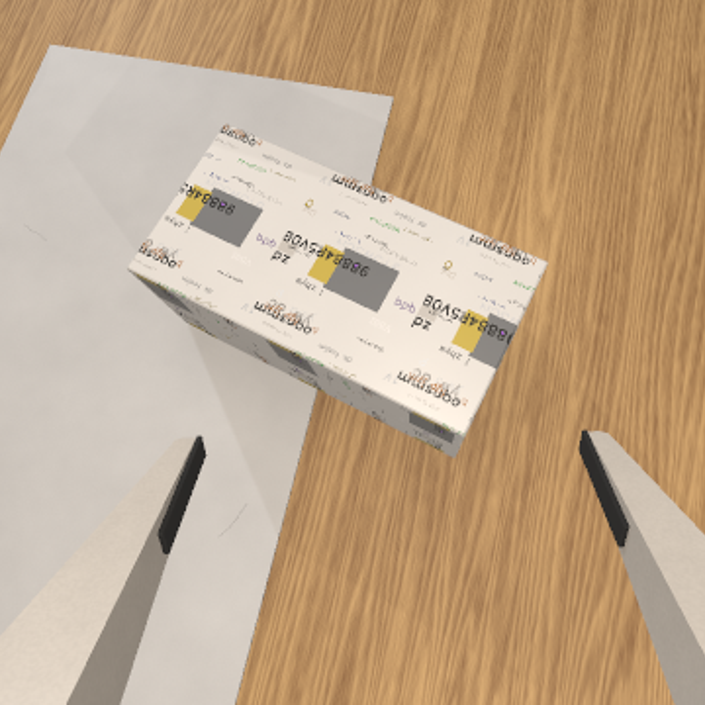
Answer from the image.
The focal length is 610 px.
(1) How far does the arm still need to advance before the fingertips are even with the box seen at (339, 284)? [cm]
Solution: 11.1 centimeters.
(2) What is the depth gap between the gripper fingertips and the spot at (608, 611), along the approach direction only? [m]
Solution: 0.054 meters.
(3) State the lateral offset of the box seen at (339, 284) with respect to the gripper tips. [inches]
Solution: Left 0.8 inches.
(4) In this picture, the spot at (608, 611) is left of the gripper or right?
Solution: Right.
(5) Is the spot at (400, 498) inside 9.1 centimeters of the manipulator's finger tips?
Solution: No.
